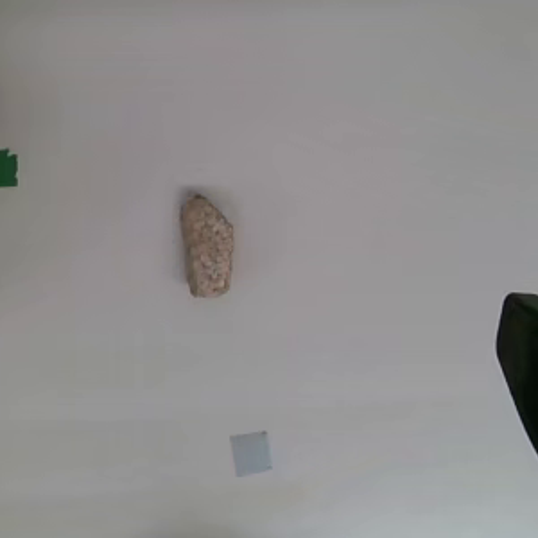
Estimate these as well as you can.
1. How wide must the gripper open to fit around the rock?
3.0 cm
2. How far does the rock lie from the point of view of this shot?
44.7 cm
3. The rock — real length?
6.1 cm
